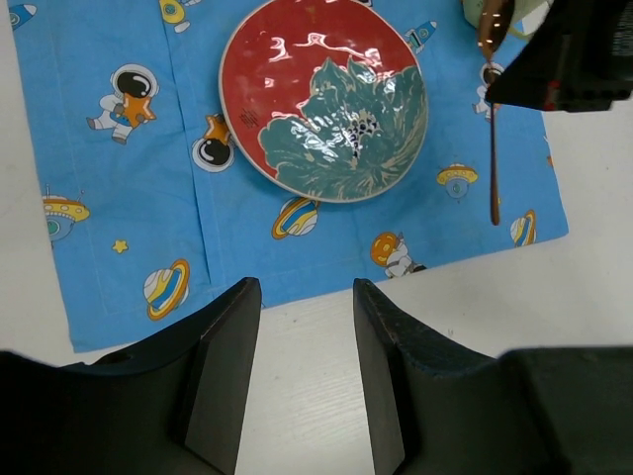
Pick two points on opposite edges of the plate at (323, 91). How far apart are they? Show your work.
Real size ≈ 21.3 cm
Edges: (222, 101), (426, 101)
Size in pixels = 426 − 222 = 204 px
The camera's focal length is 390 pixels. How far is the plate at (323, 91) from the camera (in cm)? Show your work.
Depth = focal length × real size / size in pixels = 390 × 21.3 / 204 = 40.7 cm
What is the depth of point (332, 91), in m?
0.400
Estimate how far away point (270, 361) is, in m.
0.368
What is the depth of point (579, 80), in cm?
25.4
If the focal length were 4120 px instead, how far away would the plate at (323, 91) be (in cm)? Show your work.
Depth = focal length × real size / size in pixels = 4120 × 21.3 / 204 = 430.2 cm
